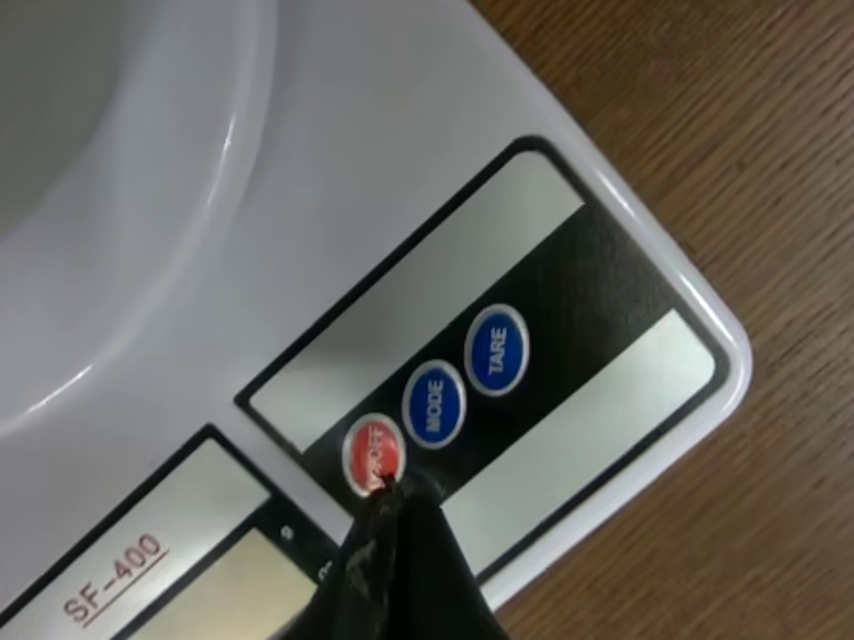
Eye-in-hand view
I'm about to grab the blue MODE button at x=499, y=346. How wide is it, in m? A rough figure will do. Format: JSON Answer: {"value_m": 0.01}
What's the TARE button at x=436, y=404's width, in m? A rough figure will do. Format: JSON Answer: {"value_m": 0.01}
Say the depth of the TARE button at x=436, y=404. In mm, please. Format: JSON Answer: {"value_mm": 108}
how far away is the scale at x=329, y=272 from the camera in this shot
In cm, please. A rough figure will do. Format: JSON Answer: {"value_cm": 10}
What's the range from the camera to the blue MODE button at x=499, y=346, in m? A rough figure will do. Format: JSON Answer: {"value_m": 0.11}
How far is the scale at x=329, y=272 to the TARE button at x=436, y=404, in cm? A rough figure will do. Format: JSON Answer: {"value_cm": 3}
